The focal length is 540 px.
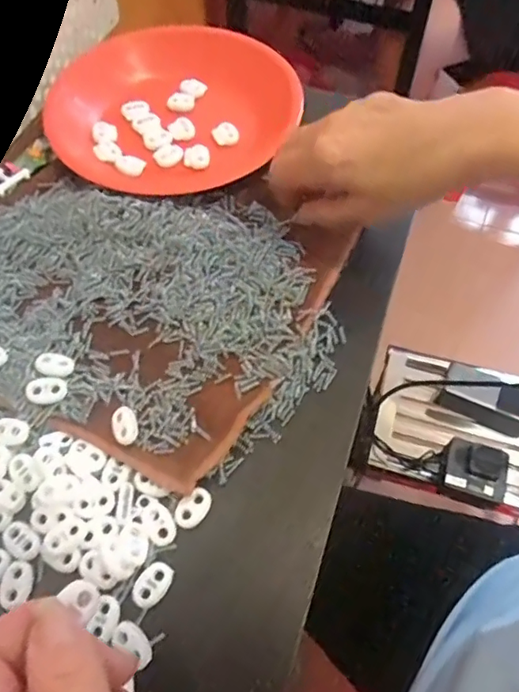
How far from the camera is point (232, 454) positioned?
0.31m

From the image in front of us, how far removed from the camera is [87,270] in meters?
0.37

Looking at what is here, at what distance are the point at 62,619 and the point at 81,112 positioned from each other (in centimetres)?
37.9

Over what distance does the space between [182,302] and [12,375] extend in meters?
0.11

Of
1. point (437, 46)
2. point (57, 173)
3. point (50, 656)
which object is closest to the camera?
point (50, 656)

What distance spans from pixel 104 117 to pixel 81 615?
15.07 inches

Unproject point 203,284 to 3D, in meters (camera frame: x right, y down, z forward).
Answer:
(-0.037, -0.041, 0.358)

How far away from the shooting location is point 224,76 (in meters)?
0.46

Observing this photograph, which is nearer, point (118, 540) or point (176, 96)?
point (118, 540)

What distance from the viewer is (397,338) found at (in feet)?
3.48

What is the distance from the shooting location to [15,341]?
336mm

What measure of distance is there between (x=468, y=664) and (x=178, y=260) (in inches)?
12.33

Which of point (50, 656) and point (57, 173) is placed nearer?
point (50, 656)

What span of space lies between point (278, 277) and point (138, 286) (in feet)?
0.31

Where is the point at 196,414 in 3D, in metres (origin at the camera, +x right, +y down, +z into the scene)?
(-0.037, 0.040, 0.316)

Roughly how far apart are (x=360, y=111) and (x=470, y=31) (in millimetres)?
1243

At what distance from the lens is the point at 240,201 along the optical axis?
398 mm

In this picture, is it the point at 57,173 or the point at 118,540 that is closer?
the point at 118,540

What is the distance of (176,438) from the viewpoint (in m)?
0.31

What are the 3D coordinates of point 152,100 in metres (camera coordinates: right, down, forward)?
(-0.092, -0.211, 0.459)

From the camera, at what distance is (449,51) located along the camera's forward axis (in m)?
1.09

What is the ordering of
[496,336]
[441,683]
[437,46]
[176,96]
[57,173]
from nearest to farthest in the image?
[441,683], [57,173], [176,96], [496,336], [437,46]

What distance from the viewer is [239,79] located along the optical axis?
45.9 cm
